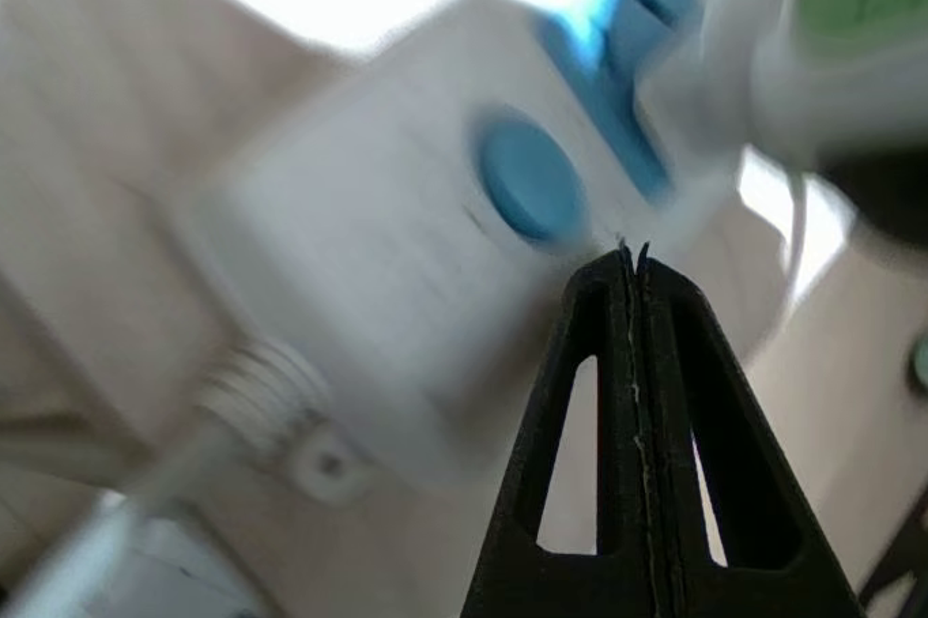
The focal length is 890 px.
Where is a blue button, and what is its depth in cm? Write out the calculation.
Location: (527, 173)
Edges: (496, 121), (564, 241)
Span in pixels = √((564 − 496)² + (241 − 121)²) = 138 px
True span ≈ 2.0 cm
Depth = focal length × true span / span in pixels = 890 × 2.0 / 138 = 12.9 cm
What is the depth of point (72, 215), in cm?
12.0
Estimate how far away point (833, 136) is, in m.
0.110
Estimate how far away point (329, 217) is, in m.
0.113
